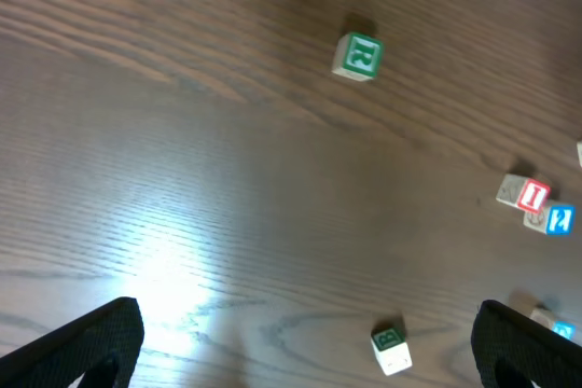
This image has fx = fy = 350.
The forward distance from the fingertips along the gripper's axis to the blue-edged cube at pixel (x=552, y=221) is 235 mm.
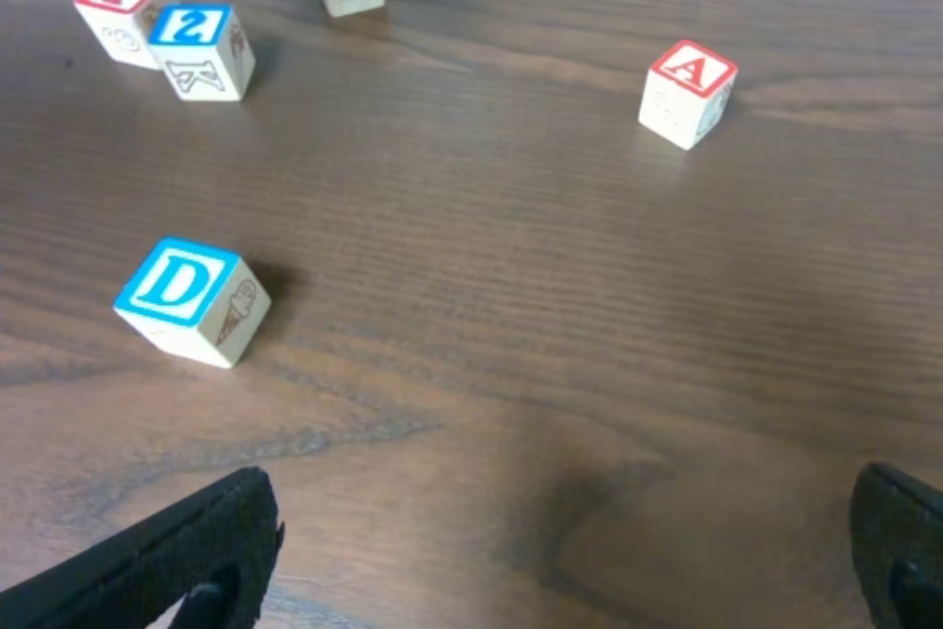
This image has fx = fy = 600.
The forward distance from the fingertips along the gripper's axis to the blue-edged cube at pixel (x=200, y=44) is 202 mm.
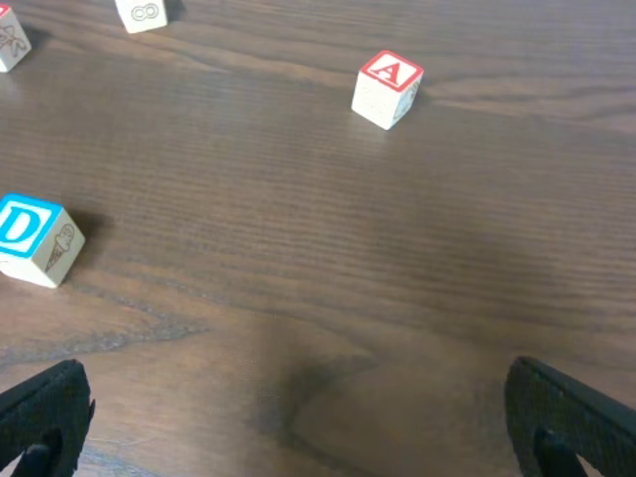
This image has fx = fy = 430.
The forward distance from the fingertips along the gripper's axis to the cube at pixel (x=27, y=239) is 99 mm.
